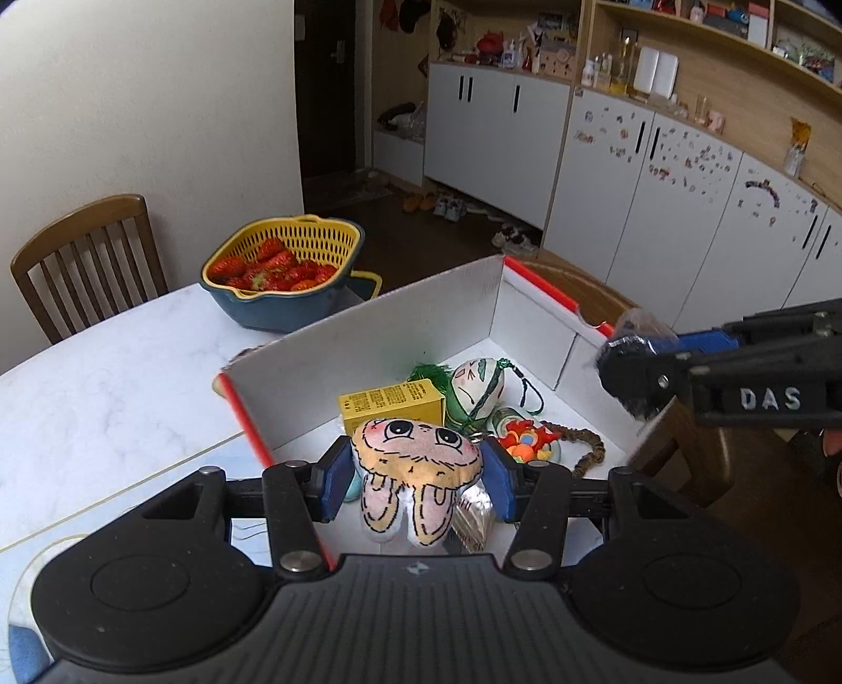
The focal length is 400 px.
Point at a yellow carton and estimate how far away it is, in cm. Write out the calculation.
Location: (390, 408)
Edges: (340, 413), (444, 400)
Apparent span = sqrt((444 - 340)**2 + (413 - 400)**2) = 105 px
True span ~ 7.3 cm
Distance from the camera = focal length * true span / apparent span = 400 * 7.3 / 105 = 27.8 cm
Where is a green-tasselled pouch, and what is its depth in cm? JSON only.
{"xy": [477, 387], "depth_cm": 31.3}
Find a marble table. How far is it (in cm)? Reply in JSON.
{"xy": [106, 379], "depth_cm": 36.0}
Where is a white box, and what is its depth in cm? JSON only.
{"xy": [369, 342], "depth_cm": 32.3}
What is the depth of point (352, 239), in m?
0.46
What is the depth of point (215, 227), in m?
1.08
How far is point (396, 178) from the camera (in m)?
2.70
